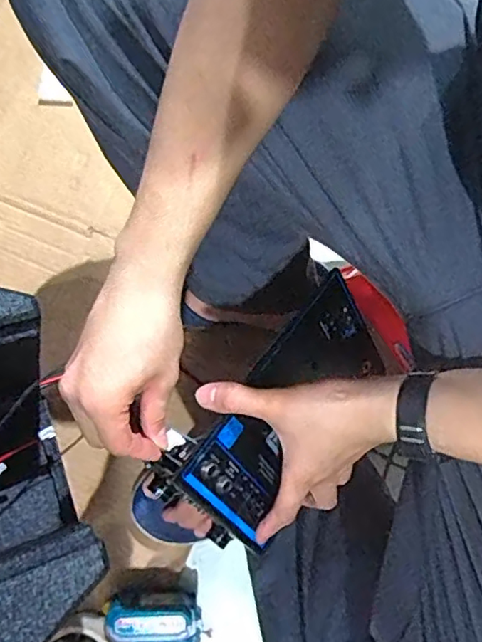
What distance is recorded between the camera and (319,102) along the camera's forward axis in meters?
0.383

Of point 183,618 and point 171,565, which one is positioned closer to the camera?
point 183,618

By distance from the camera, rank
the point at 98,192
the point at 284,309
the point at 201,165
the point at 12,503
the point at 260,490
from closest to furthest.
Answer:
the point at 201,165, the point at 260,490, the point at 12,503, the point at 284,309, the point at 98,192

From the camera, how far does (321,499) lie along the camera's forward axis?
0.483m

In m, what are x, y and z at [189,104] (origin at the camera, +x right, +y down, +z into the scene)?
(-0.030, -0.129, 0.331)

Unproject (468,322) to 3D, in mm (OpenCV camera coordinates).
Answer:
(159, -1, 403)

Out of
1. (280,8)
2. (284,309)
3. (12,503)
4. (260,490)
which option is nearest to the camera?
(280,8)

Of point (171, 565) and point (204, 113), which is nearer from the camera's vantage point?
point (204, 113)

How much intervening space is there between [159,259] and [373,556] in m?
0.281

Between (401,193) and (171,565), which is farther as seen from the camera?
(171,565)

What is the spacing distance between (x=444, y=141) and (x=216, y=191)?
17.2cm

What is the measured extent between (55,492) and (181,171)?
37.7cm

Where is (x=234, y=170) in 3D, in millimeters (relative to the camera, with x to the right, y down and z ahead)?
(-4, -96, 354)

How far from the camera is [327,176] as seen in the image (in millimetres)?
403

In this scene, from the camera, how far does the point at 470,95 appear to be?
39.7cm

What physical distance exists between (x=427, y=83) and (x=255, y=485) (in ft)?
1.083

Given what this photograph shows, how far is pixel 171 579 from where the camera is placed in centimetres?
68.7

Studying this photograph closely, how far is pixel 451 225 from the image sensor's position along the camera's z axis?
0.398m

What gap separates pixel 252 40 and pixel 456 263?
0.204 meters

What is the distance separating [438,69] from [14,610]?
1.455ft

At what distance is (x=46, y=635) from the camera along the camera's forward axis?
346 mm

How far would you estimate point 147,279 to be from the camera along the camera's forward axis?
36.3 cm

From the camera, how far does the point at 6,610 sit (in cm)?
34.5
